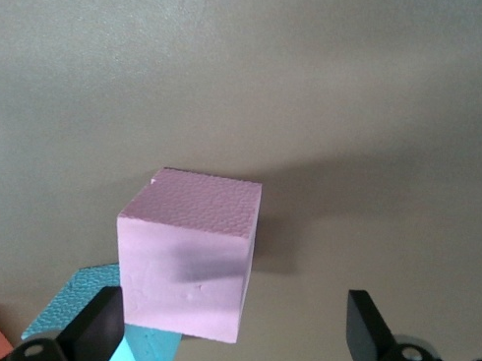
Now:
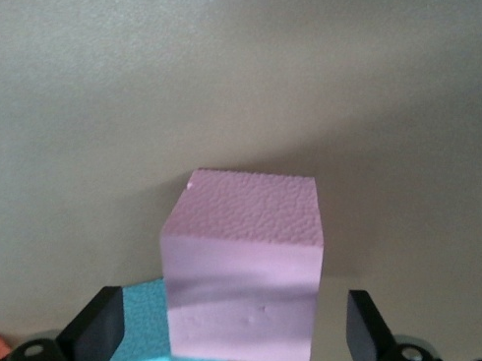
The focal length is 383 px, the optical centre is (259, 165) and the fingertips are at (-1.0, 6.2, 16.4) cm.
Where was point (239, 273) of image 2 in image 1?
[180, 255]
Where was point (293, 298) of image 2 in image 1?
[224, 280]
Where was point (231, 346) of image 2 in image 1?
[172, 318]
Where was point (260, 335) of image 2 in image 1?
[196, 310]
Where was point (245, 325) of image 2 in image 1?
[184, 300]
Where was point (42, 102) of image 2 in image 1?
[36, 100]
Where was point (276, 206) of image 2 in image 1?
[221, 203]
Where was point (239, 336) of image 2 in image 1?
[179, 309]
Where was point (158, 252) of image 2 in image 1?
[116, 233]
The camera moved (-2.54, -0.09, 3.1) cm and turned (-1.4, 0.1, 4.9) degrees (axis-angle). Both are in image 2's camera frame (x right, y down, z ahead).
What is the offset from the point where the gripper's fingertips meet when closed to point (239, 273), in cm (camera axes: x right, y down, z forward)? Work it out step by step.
Match in image 1: (180, 255)
Lens distortion: small
With the camera's turn undone = (180, 255) rotated by (1.4, -0.1, -4.9) degrees = (187, 252)
Shift in x = 187 - 239 = -52 px
Pixels from centre = 187 - 259 = -72 px
Depth = (focal length * move right - pixels from centre * move ahead) / shift = (383 * (-2.54) - (-72) * 3.1) / (-52) = (-972.82 - (-223.2)) / (-52) = -749.62 / (-52) = 14.4 cm
Right of the camera = (x - centre x) * depth / focal length = (239 - 259) * 14.4 / 383 = -0.8 cm
Down from the camera = (y - centre y) * depth / focal length = (273 - 165) * 14.4 / 383 = 4.1 cm
From the fingertips = (right, down, depth) - fingertips = (-0.8, 4.1, 14.4) - (-1.0, 6.2, 16.4) = (0.2, -2.1, -2.0) cm
Between the fingers? no
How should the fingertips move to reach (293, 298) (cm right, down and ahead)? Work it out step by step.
Match in image 1: (224, 280)
Lens distortion: small
With the camera's turn undone = (224, 280) rotated by (1.4, -0.1, -4.9) degrees = (233, 272)
Shift in x = 233 - 293 = -60 px
Pixels from centre = 233 - 259 = -26 px
Depth = (focal length * move right - pixels from centre * move ahead) / shift = (383 * (-2.54) - (-26) * 3.1) / (-60) = (-972.82 - (-80.6)) / (-60) = -892.22 / (-60) = 14.9 cm
Right of the camera = (x - centre x) * depth / focal length = (293 - 259) * 14.9 / 383 = 1.3 cm
Down from the camera = (y - centre y) * depth / focal length = (298 - 165) * 14.9 / 383 = 5.2 cm
From the fingertips = (right, down, depth) - fingertips = (1.3, 5.2, 14.9) - (-1.0, 6.2, 16.4) = (2.3, -1.0, -1.5) cm
Between the fingers? maybe
